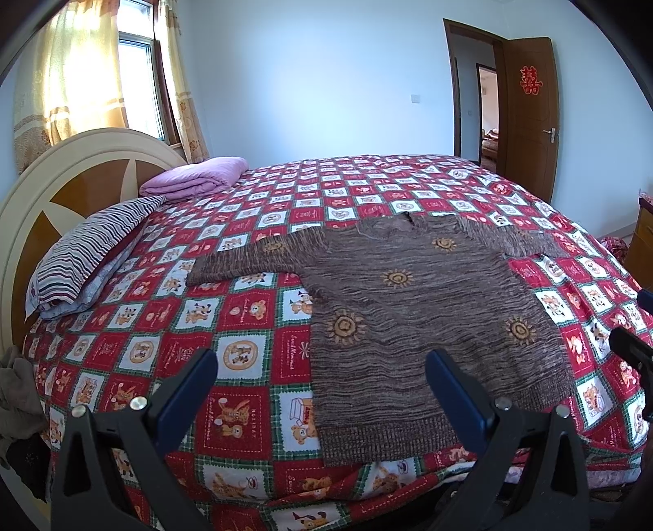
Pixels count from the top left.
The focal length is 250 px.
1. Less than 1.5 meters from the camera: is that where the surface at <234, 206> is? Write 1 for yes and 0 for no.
1
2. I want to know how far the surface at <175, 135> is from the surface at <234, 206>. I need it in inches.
about 49.1 inches
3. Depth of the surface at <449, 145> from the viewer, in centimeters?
about 206.7 centimeters
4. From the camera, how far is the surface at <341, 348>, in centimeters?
about 31.2 centimeters
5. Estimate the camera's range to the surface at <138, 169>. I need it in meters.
about 1.025 meters
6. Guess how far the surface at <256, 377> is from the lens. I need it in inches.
about 11.6 inches
